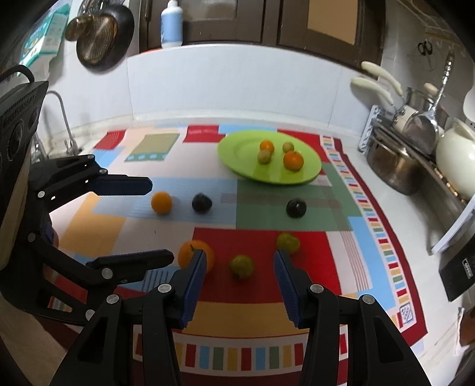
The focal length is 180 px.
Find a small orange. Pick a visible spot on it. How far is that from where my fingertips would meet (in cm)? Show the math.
Where the fingertips would meet: at (241, 254), depth ≈ 12.9 cm
Small orange: at (161, 202), depth ≈ 23.4 cm
Forward = object depth − fingertip depth = 23.4 − 12.9 = 10.5 cm
Right of the fingertips ≈ -10.9 cm
Down from the fingertips ≈ -3.8 cm
Distance = √(forward² + right² + down²) = √(10.5² + (-10.9)² + (-3.8)²) = 15.6 cm
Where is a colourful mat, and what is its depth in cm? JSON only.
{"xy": [267, 312], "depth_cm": 16.5}
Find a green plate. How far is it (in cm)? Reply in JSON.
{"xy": [237, 148], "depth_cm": 38.4}
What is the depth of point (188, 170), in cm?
33.0
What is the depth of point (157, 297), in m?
0.067
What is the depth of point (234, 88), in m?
0.402
